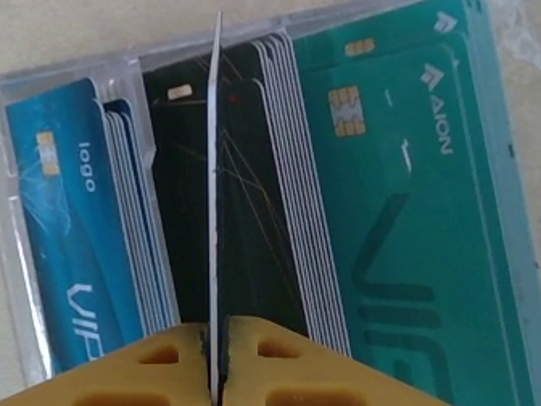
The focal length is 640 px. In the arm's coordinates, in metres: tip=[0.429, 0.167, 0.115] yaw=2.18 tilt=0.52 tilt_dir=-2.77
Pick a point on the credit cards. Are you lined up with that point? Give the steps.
Credit cards: at (398, 174)
Where the gripper would land: (193, 280)
Offset right in the image ≈ 0.042 m
Offset up in the image ≈ 0.024 m
Image right, in the arm's axes = (cos(yaw), sin(yaw)) = (cos(2.18), sin(2.18)) = (-0.572, 0.820)
Image up, in the arm's axes = (-sin(yaw), cos(yaw)) = (-0.820, -0.572)
Move = offset right × image right + offset up × image up = 0.042 × (-0.572, 0.820) + 0.024 × (-0.820, -0.572) = (-0.044, 0.021) m
Target = tip + move = (0.429, 0.167) + (-0.044, 0.021) = (0.385, 0.188) m
Distance to move = √((-0.044)² + 0.021²) = 0.049 m
Lined up (within 0.02 m)? 0.049 ≥ 0.02, so no
